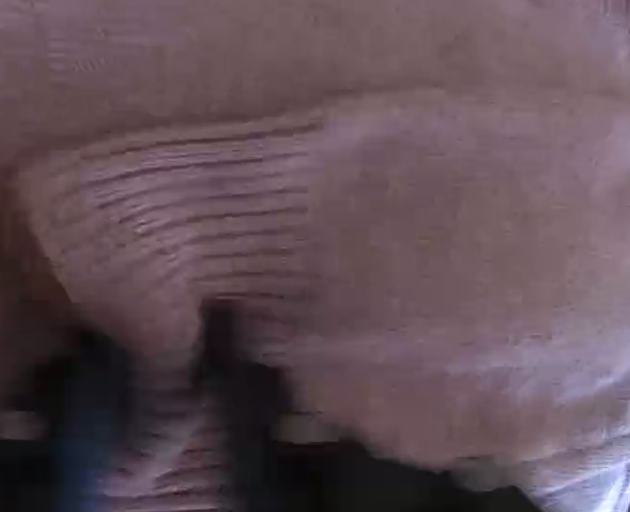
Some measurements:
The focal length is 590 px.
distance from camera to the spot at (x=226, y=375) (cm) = 9.3
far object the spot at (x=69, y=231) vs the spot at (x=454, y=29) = spot at (x=454, y=29)
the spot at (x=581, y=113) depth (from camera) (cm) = 14.8
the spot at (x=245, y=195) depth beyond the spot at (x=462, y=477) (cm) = 2.7
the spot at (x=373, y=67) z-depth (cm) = 12.5
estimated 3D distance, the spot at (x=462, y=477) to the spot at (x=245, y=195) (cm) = 6.2
